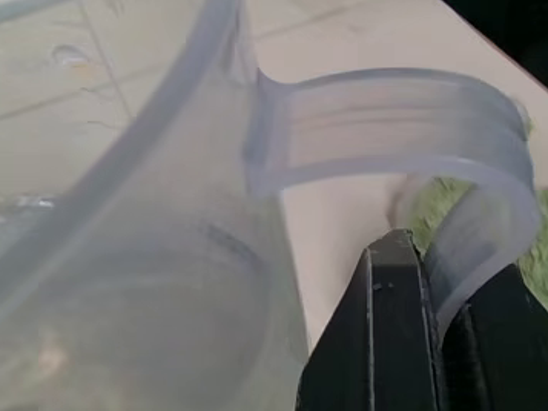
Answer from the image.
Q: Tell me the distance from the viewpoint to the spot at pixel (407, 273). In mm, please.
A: ~72 mm.
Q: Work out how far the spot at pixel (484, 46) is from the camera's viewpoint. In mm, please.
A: ~263 mm.
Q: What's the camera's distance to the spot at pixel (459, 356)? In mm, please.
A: ~66 mm.
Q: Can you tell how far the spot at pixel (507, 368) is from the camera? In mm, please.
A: ~61 mm.
